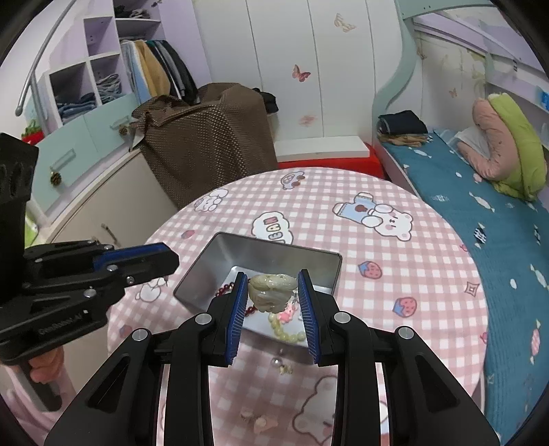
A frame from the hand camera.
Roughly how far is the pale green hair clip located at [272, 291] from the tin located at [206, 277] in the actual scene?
Roughly 13.7 cm

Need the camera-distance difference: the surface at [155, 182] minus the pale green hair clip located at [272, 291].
Roughly 82.9 cm

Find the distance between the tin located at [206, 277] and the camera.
Roughly 23.5 cm

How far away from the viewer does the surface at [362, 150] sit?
Roughly 118.9 cm

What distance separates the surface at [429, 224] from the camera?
Roughly 27.2 cm

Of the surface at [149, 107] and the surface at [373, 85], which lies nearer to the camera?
The surface at [149, 107]

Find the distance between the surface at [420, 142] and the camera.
Roughly 105.8 cm

